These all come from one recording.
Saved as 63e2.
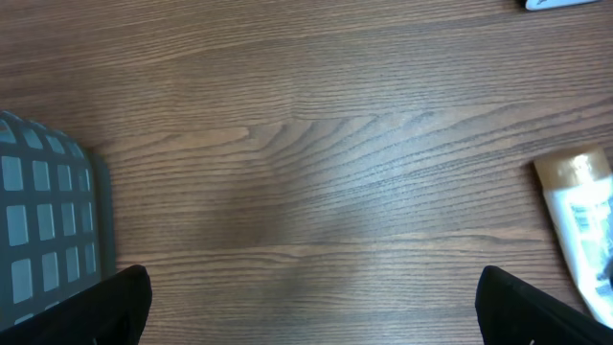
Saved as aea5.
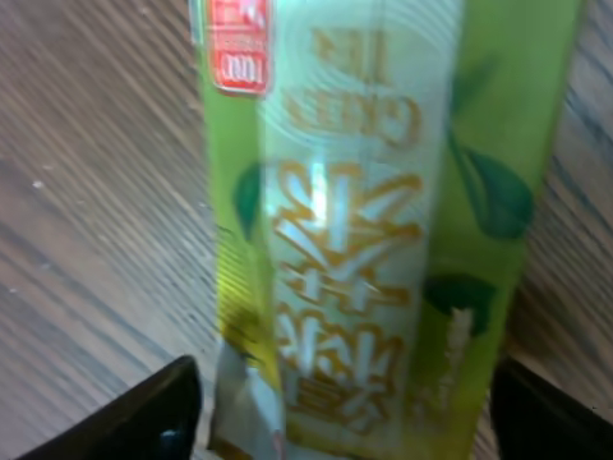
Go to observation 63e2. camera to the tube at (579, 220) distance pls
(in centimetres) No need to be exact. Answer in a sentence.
The camera is separated from the tube at (579, 220) by 27 cm.

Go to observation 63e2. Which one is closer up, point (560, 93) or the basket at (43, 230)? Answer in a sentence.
Weighing point (560, 93) against the basket at (43, 230) for camera distance, the nearer is the basket at (43, 230).

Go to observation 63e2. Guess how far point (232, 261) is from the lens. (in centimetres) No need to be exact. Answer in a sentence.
Looking through the camera, point (232, 261) is about 31 cm away.

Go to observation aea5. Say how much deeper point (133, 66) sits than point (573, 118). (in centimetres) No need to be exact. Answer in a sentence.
Measured from the camera, point (133, 66) sits behind point (573, 118) by 3 cm.

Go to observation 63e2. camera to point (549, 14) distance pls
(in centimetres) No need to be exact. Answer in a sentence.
The estimated depth of point (549, 14) from the camera is 31 cm.

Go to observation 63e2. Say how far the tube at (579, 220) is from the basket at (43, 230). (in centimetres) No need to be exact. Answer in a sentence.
In the real scene, the tube at (579, 220) and the basket at (43, 230) are separated by 44 cm, point to point.

